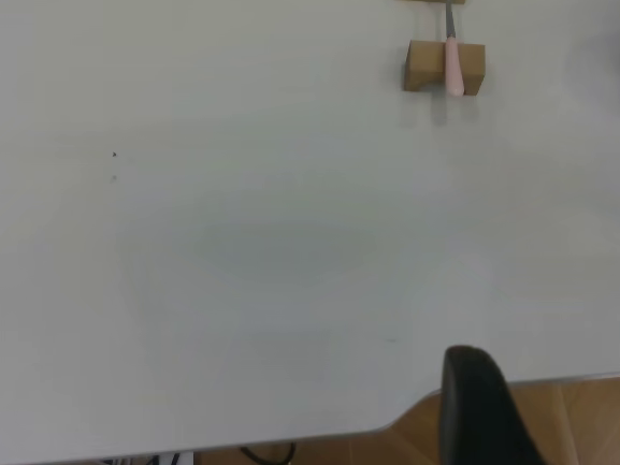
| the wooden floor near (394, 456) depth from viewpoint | 1.30 meters |
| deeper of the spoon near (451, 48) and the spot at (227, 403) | The spoon near (451, 48) |
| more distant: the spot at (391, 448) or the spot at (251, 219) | The spot at (391, 448) |
